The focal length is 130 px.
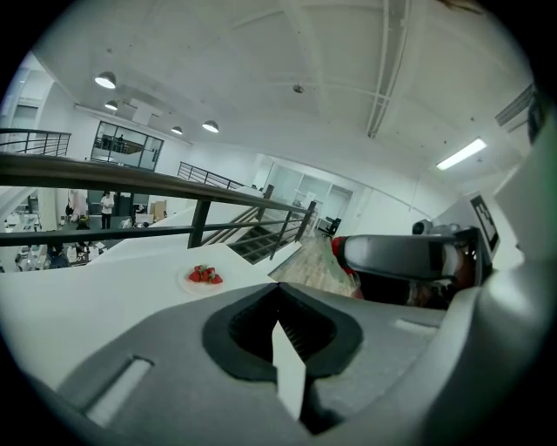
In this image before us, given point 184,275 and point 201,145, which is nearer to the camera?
point 184,275

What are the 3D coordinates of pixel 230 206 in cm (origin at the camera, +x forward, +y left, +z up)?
(299.0, 114.8, 31.8)

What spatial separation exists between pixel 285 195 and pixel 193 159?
17.811 feet

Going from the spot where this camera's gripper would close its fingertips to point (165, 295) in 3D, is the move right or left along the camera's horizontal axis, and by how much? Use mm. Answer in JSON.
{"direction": "left", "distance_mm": 312}

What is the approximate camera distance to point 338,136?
3083 mm

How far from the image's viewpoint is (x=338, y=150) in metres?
3.11

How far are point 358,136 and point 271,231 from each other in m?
3.77

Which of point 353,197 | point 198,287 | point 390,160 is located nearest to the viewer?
point 198,287

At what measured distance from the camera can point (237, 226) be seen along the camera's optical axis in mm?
950

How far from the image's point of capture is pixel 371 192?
3.00 m

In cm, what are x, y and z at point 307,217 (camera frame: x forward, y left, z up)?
(347.9, -78.0, 8.0)

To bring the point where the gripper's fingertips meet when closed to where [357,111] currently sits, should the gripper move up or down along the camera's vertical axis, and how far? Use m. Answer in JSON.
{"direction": "up", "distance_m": 2.631}

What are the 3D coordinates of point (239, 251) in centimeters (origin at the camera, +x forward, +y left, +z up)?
(266.7, 82.2, -65.6)

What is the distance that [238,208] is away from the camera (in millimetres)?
3296

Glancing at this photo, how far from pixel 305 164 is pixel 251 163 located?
7.481 ft

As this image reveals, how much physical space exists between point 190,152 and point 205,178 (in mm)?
2916

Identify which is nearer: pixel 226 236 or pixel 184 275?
pixel 184 275

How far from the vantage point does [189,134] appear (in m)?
5.14

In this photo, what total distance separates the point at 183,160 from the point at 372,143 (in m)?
8.61

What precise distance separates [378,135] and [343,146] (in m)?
0.98

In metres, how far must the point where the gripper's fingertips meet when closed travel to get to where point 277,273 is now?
2.08

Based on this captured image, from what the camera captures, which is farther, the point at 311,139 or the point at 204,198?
the point at 311,139

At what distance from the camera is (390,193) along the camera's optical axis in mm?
2652

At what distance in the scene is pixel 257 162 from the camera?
181.06 inches

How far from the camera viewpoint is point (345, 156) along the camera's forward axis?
10.038 ft

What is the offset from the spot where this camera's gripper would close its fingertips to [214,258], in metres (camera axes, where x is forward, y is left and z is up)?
(0.408, 0.283, -0.110)

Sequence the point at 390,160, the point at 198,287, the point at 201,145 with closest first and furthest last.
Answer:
the point at 198,287, the point at 390,160, the point at 201,145
